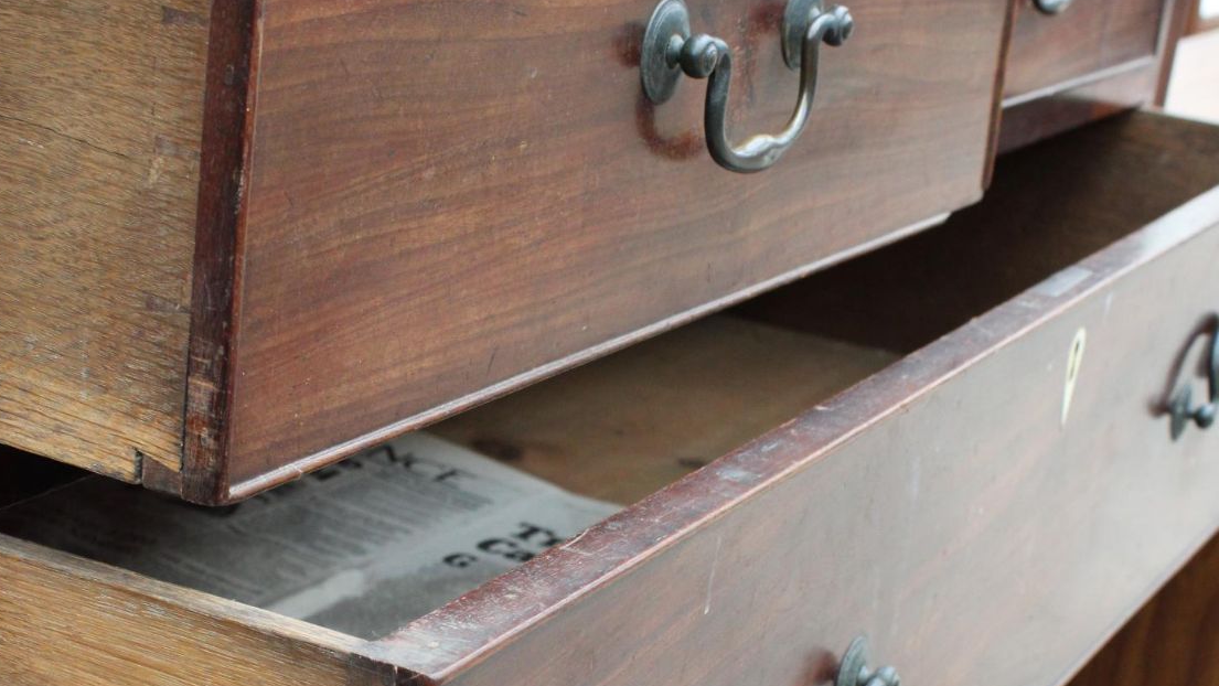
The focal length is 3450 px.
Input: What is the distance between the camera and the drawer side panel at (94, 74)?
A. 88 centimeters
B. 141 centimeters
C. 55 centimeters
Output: A.
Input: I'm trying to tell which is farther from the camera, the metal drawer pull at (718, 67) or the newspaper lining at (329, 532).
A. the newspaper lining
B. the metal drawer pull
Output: A.
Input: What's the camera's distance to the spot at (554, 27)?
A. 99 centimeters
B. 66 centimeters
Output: A.
